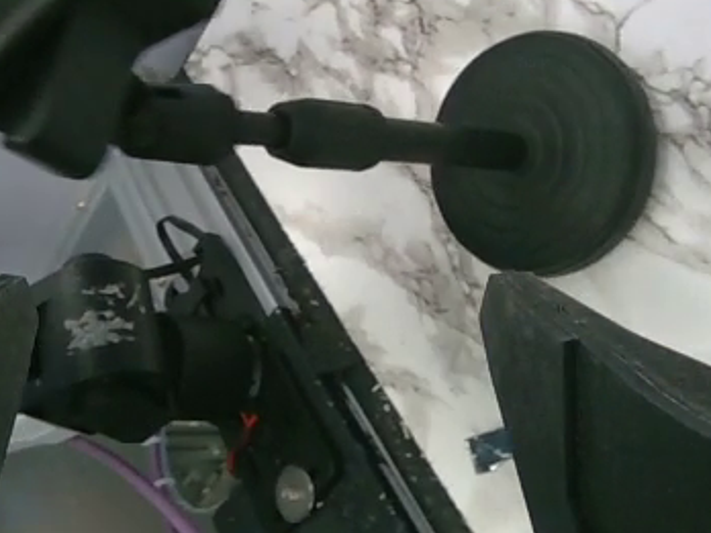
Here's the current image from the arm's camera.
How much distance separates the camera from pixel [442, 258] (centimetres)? 41.0 centimetres
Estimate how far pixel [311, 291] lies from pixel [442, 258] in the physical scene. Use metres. 0.098 metres
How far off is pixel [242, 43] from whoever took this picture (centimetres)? 56.1 centimetres
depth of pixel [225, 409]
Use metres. 0.470 metres
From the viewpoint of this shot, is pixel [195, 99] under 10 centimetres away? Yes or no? no
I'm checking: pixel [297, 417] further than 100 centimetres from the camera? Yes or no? no
